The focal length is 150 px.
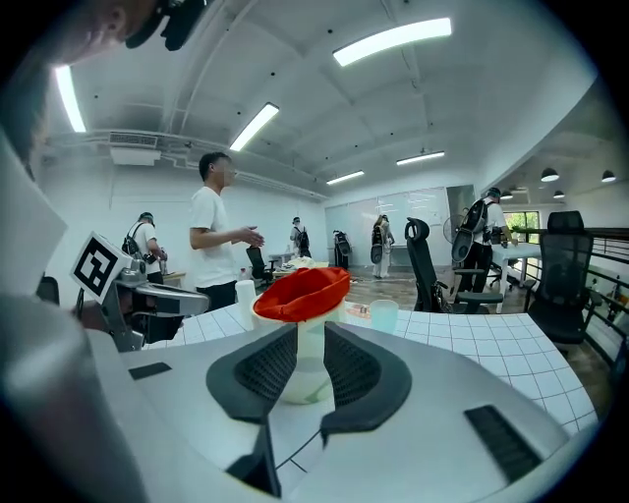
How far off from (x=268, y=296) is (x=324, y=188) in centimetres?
617.4

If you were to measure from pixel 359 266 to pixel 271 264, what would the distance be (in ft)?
9.787

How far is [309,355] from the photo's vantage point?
0.194 m

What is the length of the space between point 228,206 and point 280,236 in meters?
1.701

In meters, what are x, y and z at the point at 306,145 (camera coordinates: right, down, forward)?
(-0.170, -2.986, 3.811)

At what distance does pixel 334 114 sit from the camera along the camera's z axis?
266.7 centimetres

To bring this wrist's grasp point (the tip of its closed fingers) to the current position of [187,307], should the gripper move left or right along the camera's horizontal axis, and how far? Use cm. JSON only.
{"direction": "left", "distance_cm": 16.1}

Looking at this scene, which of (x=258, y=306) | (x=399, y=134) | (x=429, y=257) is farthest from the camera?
(x=399, y=134)

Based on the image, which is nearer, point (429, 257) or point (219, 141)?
point (429, 257)

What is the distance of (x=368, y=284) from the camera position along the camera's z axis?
3.091 m

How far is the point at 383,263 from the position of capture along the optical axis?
339.3 centimetres

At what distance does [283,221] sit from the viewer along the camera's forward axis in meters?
4.595

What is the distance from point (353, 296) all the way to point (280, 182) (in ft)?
11.448

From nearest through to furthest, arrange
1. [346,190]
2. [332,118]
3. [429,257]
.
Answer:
[429,257] < [332,118] < [346,190]

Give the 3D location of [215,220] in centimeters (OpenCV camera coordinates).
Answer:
(-60.6, -17.7, 83.4)

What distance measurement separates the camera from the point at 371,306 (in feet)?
1.287

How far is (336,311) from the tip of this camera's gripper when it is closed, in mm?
128

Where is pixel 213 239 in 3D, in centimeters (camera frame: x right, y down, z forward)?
(-54.8, -5.3, 74.1)

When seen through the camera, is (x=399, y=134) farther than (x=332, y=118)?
Yes

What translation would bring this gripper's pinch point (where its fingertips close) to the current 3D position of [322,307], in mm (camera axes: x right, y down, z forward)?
(22, 27, 89)

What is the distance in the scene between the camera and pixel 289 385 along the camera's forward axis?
0.641 feet

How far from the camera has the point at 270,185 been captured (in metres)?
4.039

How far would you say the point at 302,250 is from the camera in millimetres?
3689

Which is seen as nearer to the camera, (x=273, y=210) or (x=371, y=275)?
(x=371, y=275)

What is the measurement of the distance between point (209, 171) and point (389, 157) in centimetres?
514.7

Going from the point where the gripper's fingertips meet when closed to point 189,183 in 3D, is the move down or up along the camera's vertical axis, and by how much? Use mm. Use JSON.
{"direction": "up", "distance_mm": 1529}

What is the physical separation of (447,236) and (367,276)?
2722mm
